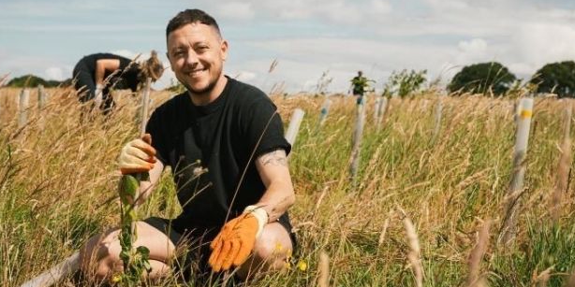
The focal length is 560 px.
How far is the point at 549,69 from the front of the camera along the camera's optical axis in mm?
70862

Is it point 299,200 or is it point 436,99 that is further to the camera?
point 436,99

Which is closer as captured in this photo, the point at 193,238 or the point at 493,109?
the point at 193,238

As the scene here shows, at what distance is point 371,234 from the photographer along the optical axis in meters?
2.82

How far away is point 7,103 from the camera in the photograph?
9.64 m

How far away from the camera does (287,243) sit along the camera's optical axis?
92.4 inches

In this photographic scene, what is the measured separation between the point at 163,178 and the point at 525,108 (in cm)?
220

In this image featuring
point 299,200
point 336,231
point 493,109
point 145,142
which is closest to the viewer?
point 145,142

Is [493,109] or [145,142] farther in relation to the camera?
[493,109]

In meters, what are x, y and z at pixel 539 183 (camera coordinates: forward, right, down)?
(3.46, 1.54, 0.25)

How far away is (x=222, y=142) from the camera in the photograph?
251 centimetres

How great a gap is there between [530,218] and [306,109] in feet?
15.2

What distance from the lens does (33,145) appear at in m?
3.64

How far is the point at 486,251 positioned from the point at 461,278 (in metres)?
0.39

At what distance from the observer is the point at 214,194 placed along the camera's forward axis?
2488mm

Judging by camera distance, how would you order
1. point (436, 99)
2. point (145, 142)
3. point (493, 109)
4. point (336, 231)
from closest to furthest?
point (145, 142) < point (336, 231) < point (493, 109) < point (436, 99)

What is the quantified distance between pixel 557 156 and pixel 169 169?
252 centimetres

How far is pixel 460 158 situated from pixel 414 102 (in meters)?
2.91

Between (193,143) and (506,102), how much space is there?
13.0 feet

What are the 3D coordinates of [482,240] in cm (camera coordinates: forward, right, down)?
(93, 32, 16)

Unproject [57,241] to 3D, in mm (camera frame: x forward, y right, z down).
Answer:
(2312, -953, 407)

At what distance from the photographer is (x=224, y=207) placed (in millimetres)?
2480

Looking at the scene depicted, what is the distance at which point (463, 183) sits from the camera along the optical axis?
1866 mm
